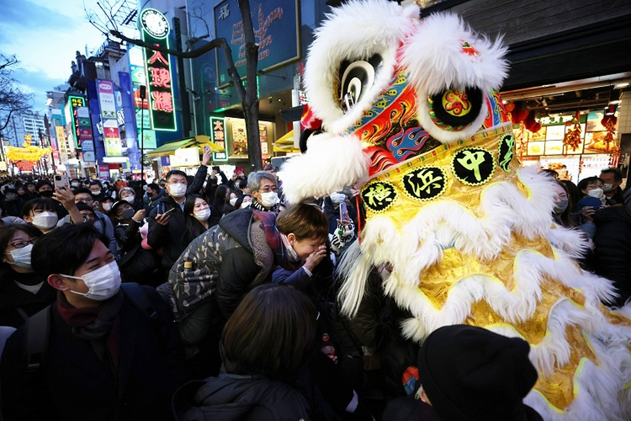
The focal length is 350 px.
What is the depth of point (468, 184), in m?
1.247
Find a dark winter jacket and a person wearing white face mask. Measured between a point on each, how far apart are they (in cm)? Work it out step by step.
Dark winter jacket: pixel (219, 269), depth ≈ 175.9 cm
Person wearing white face mask: pixel (171, 219), depth ≈ 277.8 cm
Gap across the image ≈ 70.0 cm
Depth gap = 277.8 − 175.9 = 101.9 cm
Total distance = √(gap across the image² + depth gap²) = √(70.0² + 101.9²) = 123.6 cm
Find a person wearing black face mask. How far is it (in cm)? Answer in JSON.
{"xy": [132, 246], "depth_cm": 285.0}
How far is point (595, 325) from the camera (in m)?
1.172
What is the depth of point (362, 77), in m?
1.323
